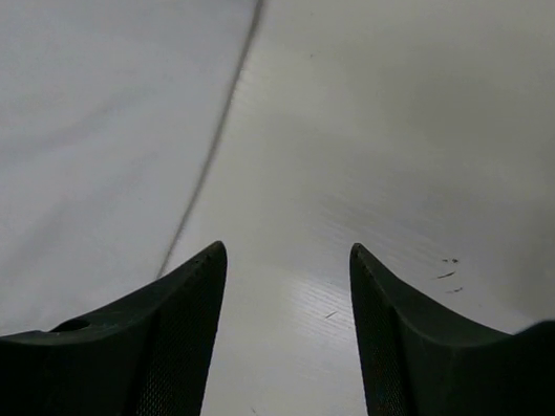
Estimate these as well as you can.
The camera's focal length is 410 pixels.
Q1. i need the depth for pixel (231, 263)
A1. 26.8 cm

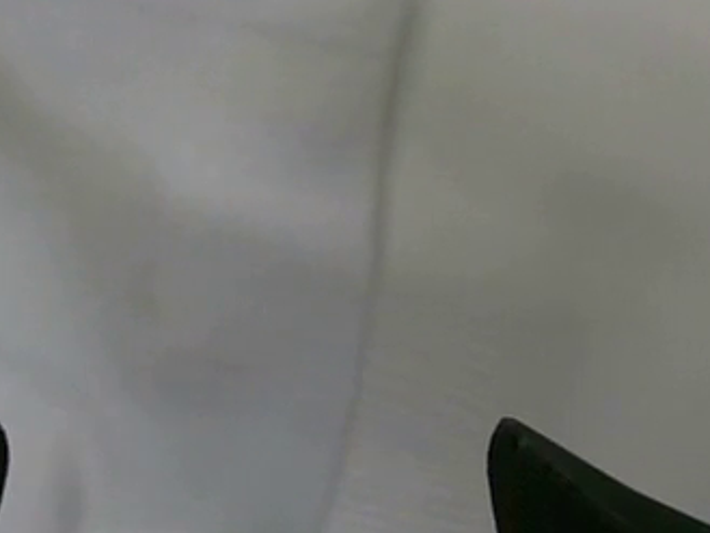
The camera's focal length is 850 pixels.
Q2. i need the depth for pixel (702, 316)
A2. 24.6 cm

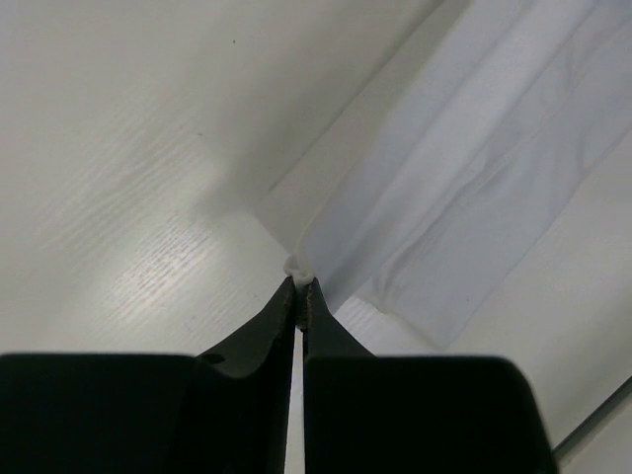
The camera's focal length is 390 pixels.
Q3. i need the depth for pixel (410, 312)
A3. 30.8 cm

